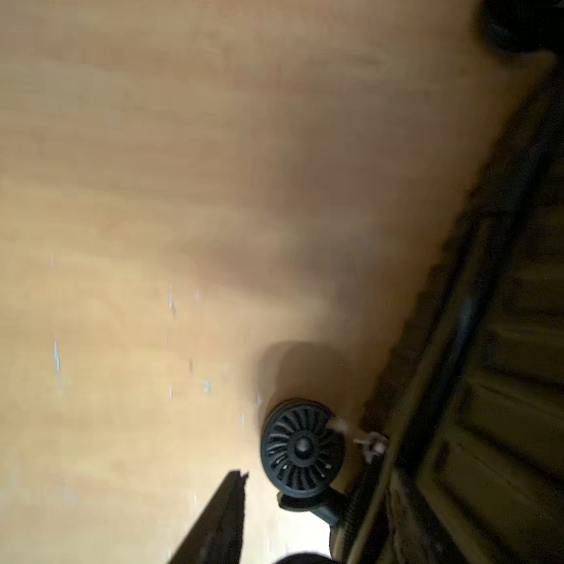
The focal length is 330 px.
**Question:** Find the depth of the wheel at (x=299, y=448).
**Answer:** 226mm

**Question:** Determine the physical width of the wheel at (x=299, y=448).
**Answer:** 59mm

